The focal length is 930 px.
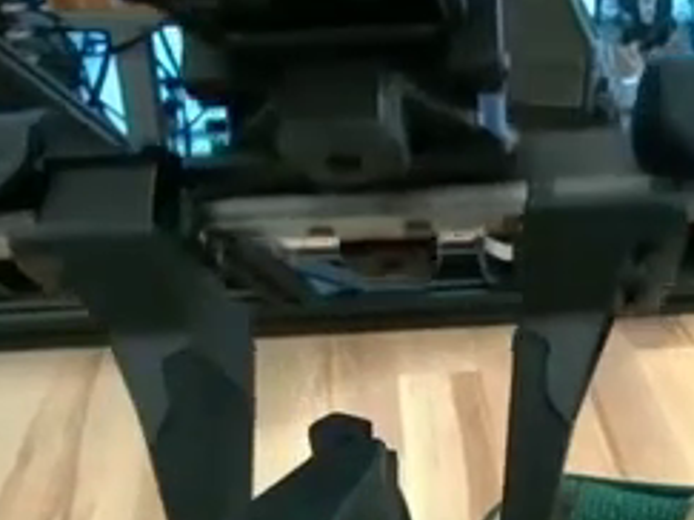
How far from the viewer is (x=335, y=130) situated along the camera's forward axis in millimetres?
168

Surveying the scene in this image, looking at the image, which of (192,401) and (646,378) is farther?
(646,378)

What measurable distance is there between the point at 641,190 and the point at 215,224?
8.3cm

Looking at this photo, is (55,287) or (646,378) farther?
(646,378)

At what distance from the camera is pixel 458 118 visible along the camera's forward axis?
0.173m

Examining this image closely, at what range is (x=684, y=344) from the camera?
19.57 inches

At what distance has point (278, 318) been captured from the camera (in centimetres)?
53.0

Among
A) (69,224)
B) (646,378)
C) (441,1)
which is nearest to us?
(441,1)

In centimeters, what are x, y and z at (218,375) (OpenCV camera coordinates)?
(-2.4, 2.2, 18.5)

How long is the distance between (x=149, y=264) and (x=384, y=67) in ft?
0.178

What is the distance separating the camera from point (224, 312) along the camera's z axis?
19.5 centimetres

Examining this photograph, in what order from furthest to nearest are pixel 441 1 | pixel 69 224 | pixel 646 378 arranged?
pixel 646 378, pixel 69 224, pixel 441 1

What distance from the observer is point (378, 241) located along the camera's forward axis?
0.196m

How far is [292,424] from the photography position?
18.09 inches

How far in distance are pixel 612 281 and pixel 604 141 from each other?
1.19 inches

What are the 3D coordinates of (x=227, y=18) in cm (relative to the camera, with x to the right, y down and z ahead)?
(-1.8, -3.7, 15.2)

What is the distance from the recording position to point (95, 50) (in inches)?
64.87

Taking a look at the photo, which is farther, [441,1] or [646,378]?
[646,378]

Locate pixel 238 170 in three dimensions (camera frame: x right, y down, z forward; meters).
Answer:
(-0.020, -0.017, 0.185)

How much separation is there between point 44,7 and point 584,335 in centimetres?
151.7

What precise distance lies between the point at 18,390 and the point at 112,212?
35.6cm

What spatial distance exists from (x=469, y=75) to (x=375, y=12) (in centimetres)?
2.8

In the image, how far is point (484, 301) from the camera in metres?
0.530
